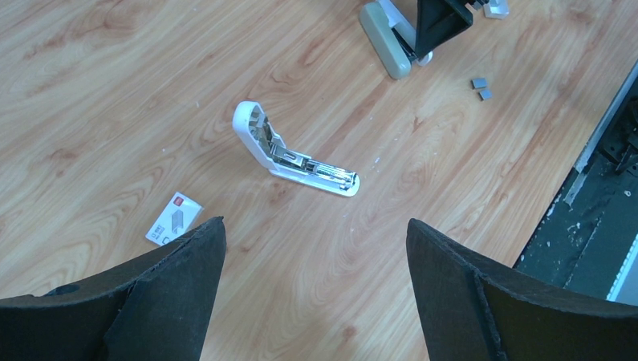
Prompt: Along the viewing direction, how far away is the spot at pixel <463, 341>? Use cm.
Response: ~9.1 cm

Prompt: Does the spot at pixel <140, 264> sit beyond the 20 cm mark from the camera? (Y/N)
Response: N

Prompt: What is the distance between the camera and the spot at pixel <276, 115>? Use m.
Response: ~0.410 m

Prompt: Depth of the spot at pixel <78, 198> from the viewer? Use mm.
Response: ~348 mm

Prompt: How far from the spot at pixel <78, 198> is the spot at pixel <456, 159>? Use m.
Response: ~0.432 m

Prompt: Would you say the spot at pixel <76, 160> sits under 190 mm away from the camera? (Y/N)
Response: N

